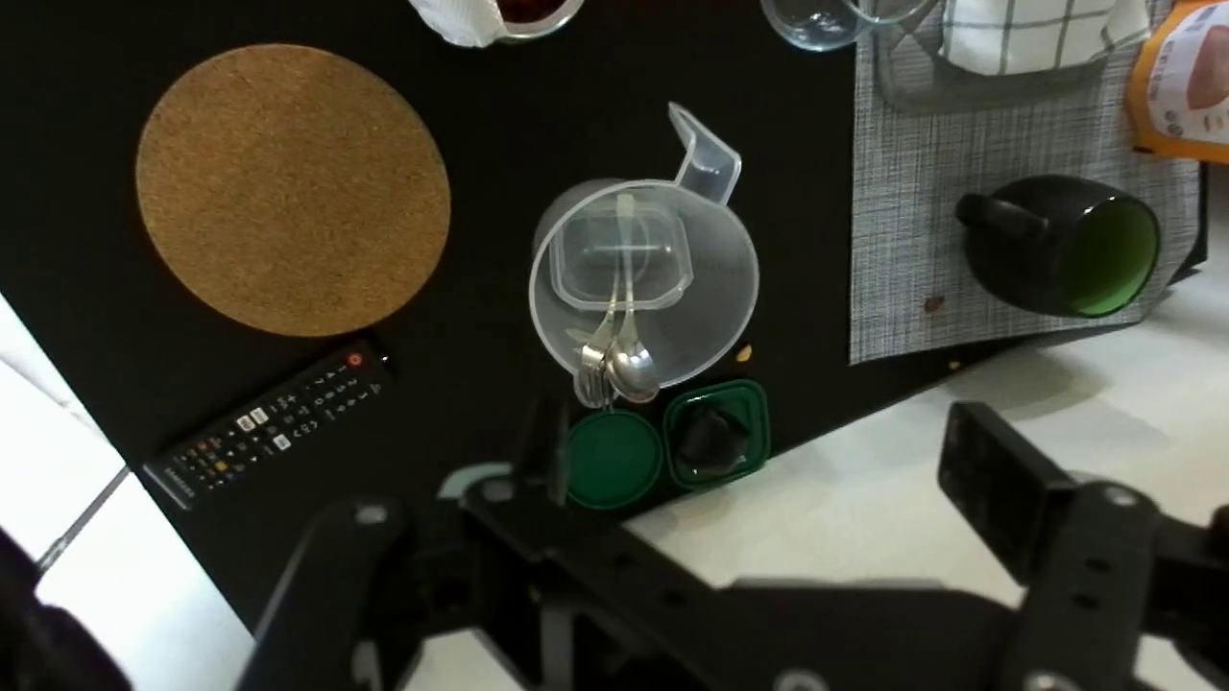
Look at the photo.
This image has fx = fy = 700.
Q: is the black remote over 2 cm wide
(A) No (B) Yes
A: (B) Yes
Q: What is the length of the black remote at its widest or tallest, whichever is longer?
(A) 25.9 cm (B) 17.0 cm
A: (B) 17.0 cm
Q: How far is the green lid @ [616, 452] from the black remote @ [271, 425]?
(A) 25.3 cm (B) 47.3 cm
A: (A) 25.3 cm
